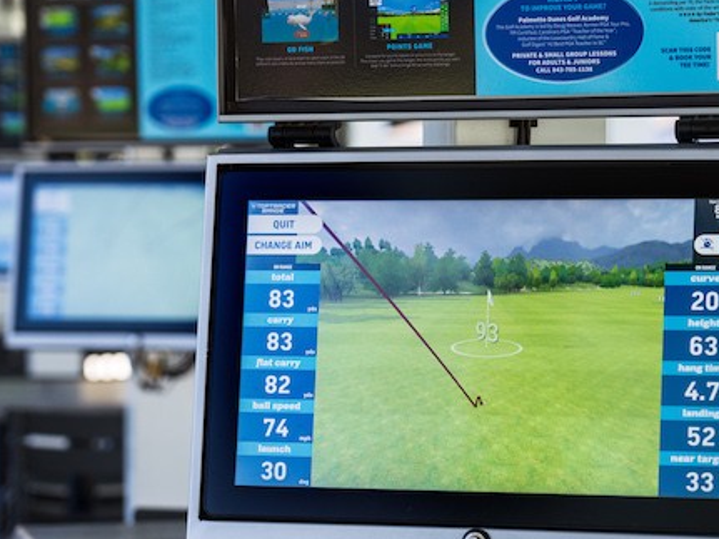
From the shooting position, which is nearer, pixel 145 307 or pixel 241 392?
pixel 241 392

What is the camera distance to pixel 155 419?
469 centimetres

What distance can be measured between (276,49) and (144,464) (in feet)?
9.51

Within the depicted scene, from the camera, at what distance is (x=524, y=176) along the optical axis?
1762 millimetres

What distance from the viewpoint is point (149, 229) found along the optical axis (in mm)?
3793

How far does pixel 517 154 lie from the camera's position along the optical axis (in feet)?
5.77

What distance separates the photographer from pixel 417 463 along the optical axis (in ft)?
5.74

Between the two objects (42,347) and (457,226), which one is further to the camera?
(42,347)

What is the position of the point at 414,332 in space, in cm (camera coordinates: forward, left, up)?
(177, -5, -6)

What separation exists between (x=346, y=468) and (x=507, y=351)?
19 cm

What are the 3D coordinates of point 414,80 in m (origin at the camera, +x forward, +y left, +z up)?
(1.84, -0.05, 0.19)

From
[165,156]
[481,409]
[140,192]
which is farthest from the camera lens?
[165,156]

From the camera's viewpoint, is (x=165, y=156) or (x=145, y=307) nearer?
(x=145, y=307)

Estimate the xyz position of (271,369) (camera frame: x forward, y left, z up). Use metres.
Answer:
(1.78, 0.09, -0.10)

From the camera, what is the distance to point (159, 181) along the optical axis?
3785 mm

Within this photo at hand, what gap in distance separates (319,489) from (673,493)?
330 millimetres

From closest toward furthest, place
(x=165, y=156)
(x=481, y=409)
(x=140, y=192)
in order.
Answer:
(x=481, y=409)
(x=140, y=192)
(x=165, y=156)

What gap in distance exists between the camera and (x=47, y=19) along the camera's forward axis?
13.9 feet

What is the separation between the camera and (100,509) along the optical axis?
4353mm

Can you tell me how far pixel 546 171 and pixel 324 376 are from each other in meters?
0.29

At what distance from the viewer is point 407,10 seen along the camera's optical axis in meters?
1.82

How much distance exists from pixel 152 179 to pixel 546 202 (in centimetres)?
212

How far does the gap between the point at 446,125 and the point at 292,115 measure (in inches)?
9.6
